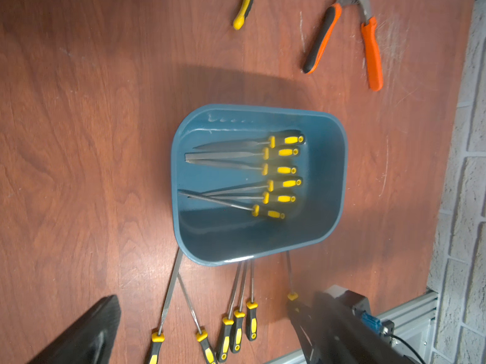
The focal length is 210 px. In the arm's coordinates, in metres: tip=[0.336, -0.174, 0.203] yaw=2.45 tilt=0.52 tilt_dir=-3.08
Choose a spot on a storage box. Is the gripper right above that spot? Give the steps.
Storage box: pixel (326, 186)
Spot straight below the gripper: (160, 207)
Error right in the image ~ 0.239 m
Error up in the image ~ 0.019 m
Image right, in the arm's axes = (cos(yaw), sin(yaw)) = (cos(2.45), sin(2.45)) = (-0.770, 0.638)
Image up, in the arm's axes = (-sin(yaw), cos(yaw)) = (-0.638, -0.770)
Move = error right * image right + error up * image up = 0.239 * (-0.770, 0.638) + 0.019 * (-0.638, -0.770) = (-0.196, 0.138) m
Target = tip + move = (0.336, -0.174) + (-0.196, 0.138) = (0.140, -0.036) m
Length of the move = sqrt((-0.196)**2 + 0.138**2) = 0.240 m
Lined up (within 0.02 m)? 0.240 >= 0.02, so no
